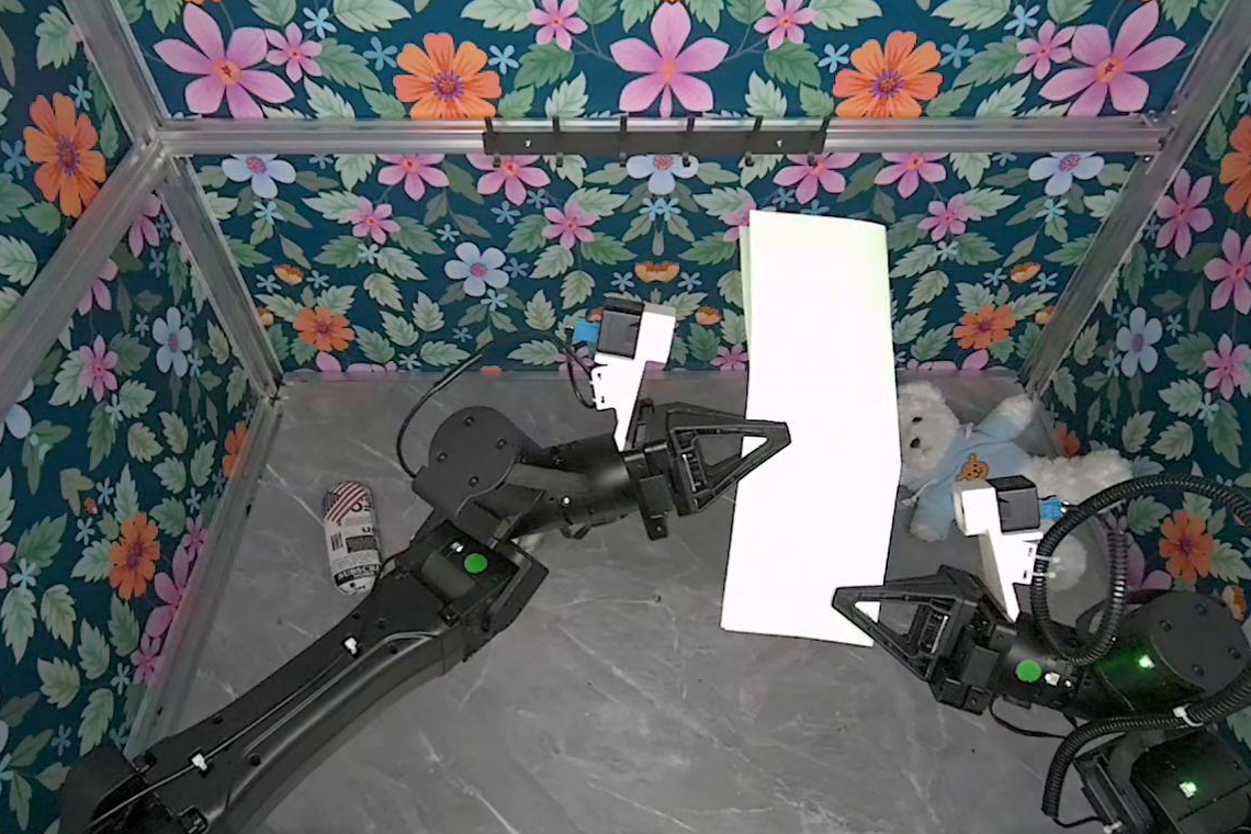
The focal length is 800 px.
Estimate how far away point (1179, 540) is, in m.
0.975
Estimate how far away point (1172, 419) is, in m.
0.977
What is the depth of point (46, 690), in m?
0.808
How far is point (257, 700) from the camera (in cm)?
45.3
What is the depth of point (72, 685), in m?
0.849
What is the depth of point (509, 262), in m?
1.111
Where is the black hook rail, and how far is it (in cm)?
(558, 142), 94.1 cm
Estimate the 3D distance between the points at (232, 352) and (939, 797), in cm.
108.6
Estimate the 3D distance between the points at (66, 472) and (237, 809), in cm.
58.2
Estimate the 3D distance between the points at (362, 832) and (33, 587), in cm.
40.8
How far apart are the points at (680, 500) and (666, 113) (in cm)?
60.5
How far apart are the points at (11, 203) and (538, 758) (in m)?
0.755
